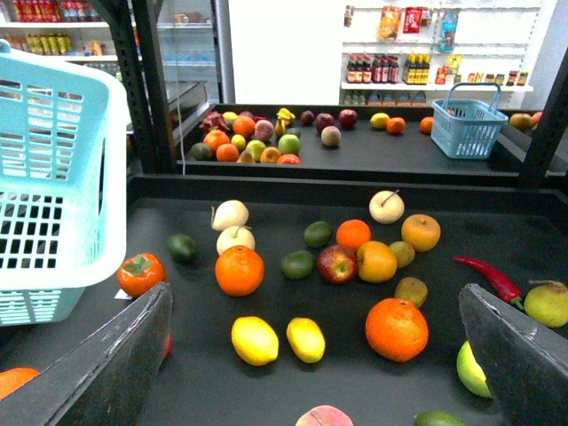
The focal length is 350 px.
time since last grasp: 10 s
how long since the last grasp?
10 s
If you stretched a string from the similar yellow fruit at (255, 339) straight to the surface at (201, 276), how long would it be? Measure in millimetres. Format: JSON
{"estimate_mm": 258}
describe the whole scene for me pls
It looks like a simulated grocery shop, with lots of fruit and vegetables scattered over a dark surface. Light blue baskets sit at the left and toward the back, and shelves of bottles and packaged goods line the far wall. Dark gripper fingers show at the lower left and right edges.
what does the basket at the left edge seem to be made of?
It seems to be made of light blue plastic.
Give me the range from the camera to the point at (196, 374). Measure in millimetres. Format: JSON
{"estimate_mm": 572}
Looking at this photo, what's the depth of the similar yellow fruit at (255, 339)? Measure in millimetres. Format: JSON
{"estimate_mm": 566}
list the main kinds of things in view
fruit, vegetables, baskets, bottles, packaged goods, shelves, gripper fingers
